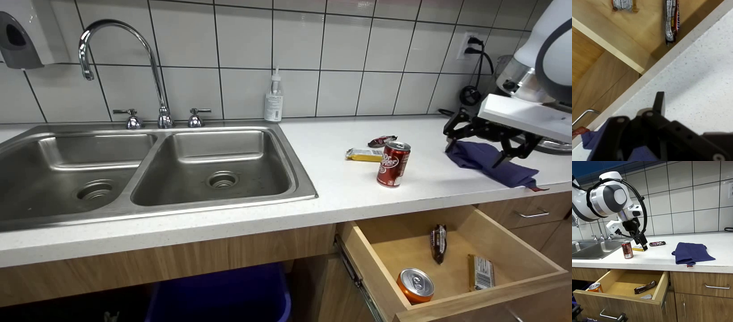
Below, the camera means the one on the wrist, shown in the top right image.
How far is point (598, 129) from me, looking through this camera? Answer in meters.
Its depth is about 0.306 m.
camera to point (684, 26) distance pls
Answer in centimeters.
Point (684, 26) sits about 36.0 cm away.
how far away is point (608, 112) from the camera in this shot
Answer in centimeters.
Roughly 31.2 cm from the viewpoint.
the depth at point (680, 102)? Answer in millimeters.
It's 286 mm away.
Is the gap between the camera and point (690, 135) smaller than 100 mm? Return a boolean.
true
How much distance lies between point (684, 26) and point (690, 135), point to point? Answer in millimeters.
Approximately 316 mm.
